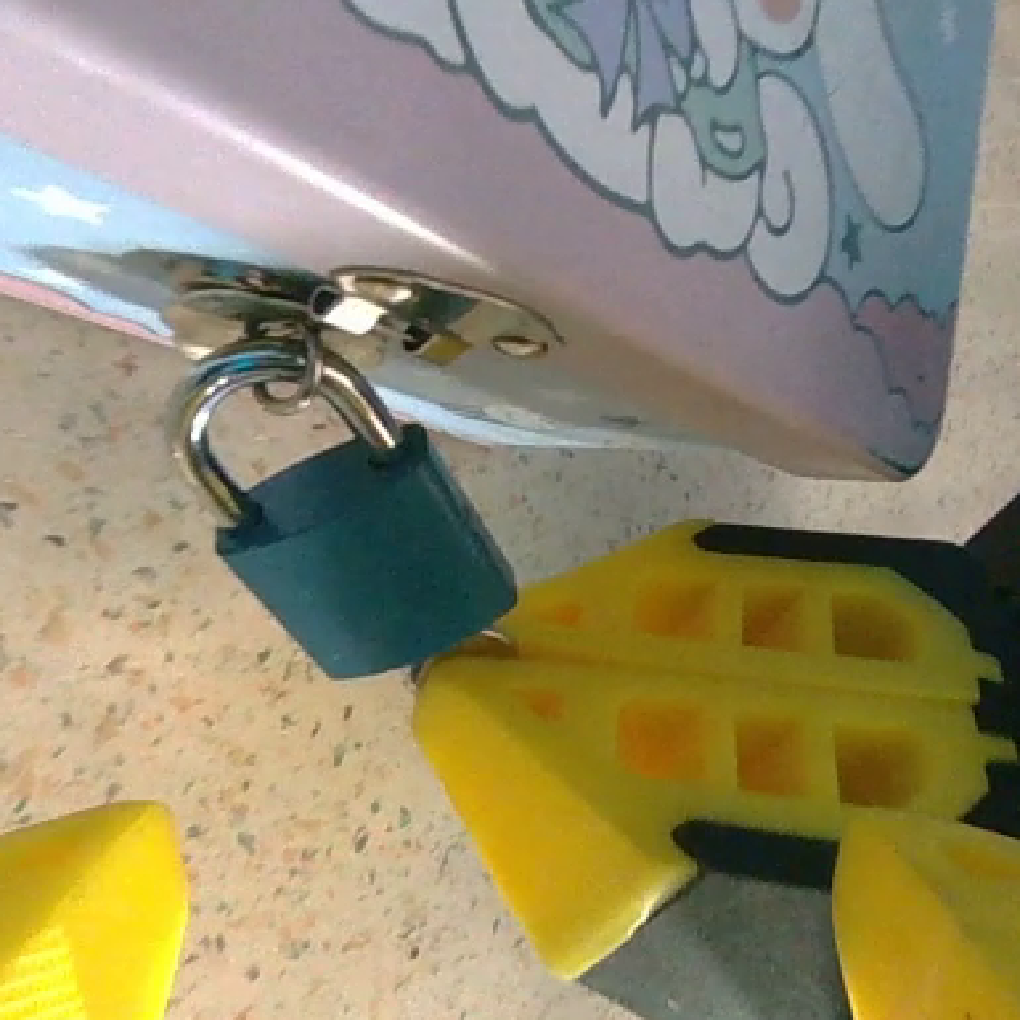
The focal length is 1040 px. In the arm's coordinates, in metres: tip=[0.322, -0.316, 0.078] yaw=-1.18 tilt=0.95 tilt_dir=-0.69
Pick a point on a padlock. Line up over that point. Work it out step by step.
Padlock: pixel (361, 547)
Going straight down, the gripper lands at: (120, 714)
Offset right in the image ≈ 0.000 m
Offset up in the image ≈ 0.026 m
Image right, in the arm's axes = (cos(yaw), sin(yaw)) = (cos(-1.18), sin(-1.18)) = (0.381, -0.925)
Image up, in the arm's axes = (-sin(yaw), cos(yaw)) = (0.925, 0.381)
Move = offset right × image right + offset up × image up = 0.000 × (0.381, -0.925) + 0.026 × (0.925, 0.381) = (0.024, 0.010) m
Target = tip + move = (0.322, -0.316) + (0.024, 0.010) = (0.346, -0.306) m
Distance to move = √(0.024² + 0.010²) = 0.026 m
Already lined up (within 0.02 m)? 0.026 ≥ 0.02, so no
